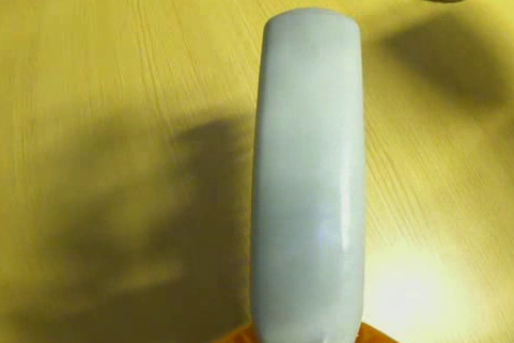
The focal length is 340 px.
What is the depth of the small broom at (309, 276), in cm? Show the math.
Actual span ≈ 3.7 cm
Endpoints: (251, 275), (363, 278)
Apparent span = √((363 − 251)² + (278 − 275)²) = 112 px
Distance from the camera = focal length × actual span ÷ apparent span = 340 × 3.7 ÷ 112 = 11.2 cm
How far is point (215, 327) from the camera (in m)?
0.199
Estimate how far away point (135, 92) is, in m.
0.237
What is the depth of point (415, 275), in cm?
22.4
